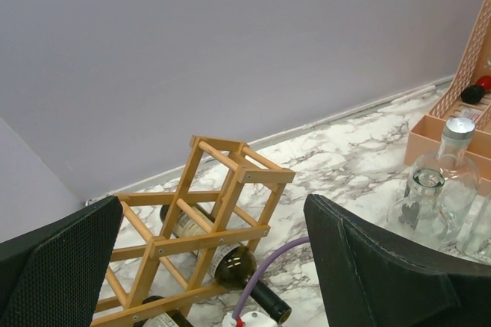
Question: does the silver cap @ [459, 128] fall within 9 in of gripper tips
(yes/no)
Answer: no

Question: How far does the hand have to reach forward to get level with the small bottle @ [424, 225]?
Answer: 4.2 in

